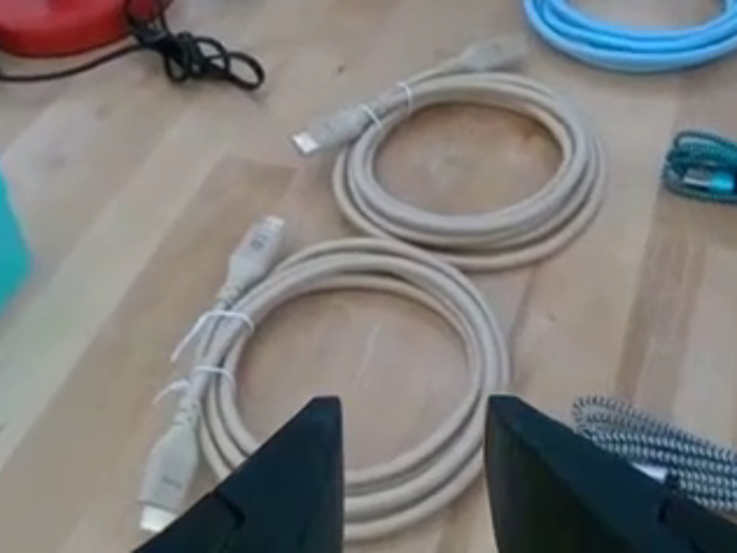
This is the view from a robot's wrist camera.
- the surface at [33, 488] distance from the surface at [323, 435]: 10.6 in.
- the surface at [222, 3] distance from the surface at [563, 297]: 13.8 in.
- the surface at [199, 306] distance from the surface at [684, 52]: 12.1 in.
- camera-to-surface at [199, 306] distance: 14.5 in.
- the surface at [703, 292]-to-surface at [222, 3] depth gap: 8.1 in.
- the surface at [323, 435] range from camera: 3.6 in.
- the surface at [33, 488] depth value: 12.2 in.
